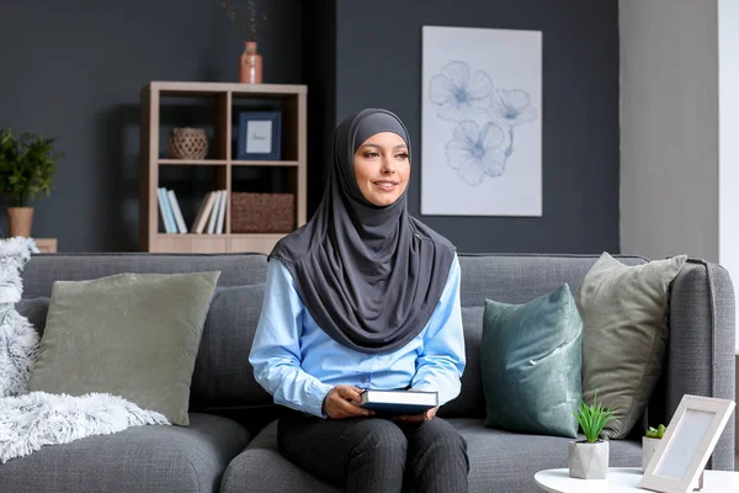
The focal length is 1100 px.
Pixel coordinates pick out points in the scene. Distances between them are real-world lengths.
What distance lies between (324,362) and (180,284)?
24.7 inches

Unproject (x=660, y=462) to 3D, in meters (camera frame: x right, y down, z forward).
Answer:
(0.56, 0.41, 2.10)

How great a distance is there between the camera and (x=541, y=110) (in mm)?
5805

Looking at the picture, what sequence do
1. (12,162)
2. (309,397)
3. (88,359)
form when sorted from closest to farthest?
(309,397) → (88,359) → (12,162)

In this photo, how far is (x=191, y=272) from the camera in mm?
3182

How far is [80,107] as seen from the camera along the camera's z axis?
19.9ft

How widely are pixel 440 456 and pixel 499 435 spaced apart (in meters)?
0.51

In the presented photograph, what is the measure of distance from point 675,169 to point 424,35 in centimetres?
145

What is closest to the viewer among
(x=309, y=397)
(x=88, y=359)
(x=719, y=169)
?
(x=309, y=397)

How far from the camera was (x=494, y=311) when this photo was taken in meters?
3.02

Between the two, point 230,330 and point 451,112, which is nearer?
point 230,330

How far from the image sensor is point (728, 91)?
4754 millimetres

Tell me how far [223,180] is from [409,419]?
11.4ft

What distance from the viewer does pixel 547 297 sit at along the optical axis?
290 centimetres

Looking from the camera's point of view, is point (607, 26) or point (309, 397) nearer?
point (309, 397)

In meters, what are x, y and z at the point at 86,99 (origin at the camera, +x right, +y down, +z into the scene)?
(-1.56, -0.81, 6.07)

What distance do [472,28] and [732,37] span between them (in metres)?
1.43

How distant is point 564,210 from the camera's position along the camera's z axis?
5.87 meters

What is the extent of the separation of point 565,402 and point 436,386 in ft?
1.30

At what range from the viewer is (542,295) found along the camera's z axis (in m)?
3.23

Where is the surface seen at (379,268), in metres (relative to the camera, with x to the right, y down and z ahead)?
(0.03, 0.05, 2.70)

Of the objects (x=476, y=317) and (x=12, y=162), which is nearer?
(x=476, y=317)

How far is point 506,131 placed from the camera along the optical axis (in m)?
5.76
